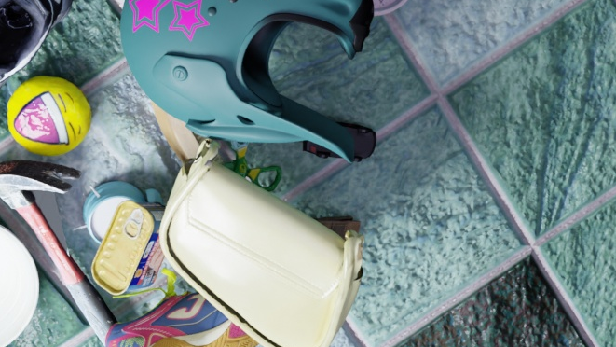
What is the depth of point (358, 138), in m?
0.994
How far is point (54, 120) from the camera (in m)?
0.931
